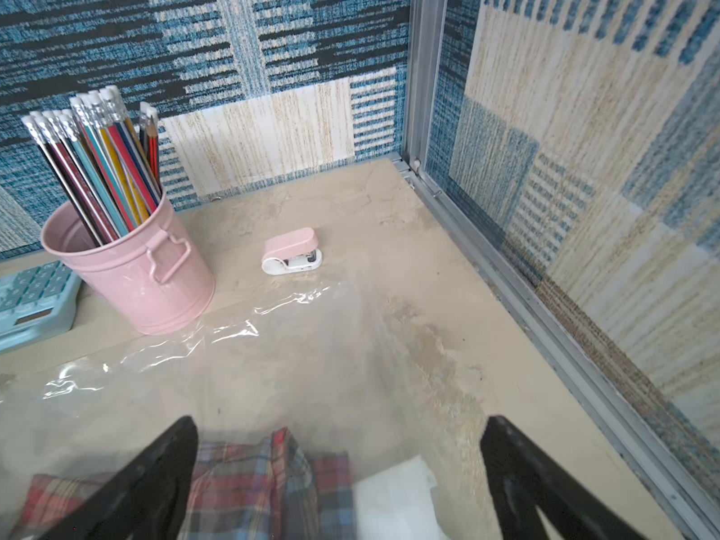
### how far away is the spot at pixel x=219, y=45 from the camera in this shot
Around 13.7 in.

### What is the direct line distance between the spot at pixel x=159, y=340 and the spot at pixel x=18, y=438?
The distance is about 4.9 in.

### Could you figure out which of the spot at pixel x=217, y=443 and the spot at pixel x=159, y=340 is farther away?
The spot at pixel x=159, y=340 is farther.

### How far away does the spot at pixel x=188, y=76 sit from the point where this was shot?
14.0 in, roughly.

### Depth of the spot at pixel x=31, y=394 from the viewer?
It's about 10.3 in away.

### Depth reading at the spot at pixel x=18, y=438?
It's about 9.4 in away.

### From this vantage point, how far off is the spot at pixel x=168, y=377?
About 10.6 in.

